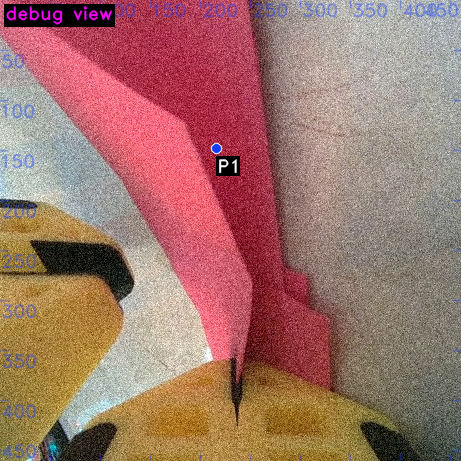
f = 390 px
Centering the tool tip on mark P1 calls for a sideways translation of 0.4 centimeters left.
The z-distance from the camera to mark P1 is 7.1 centimeters.
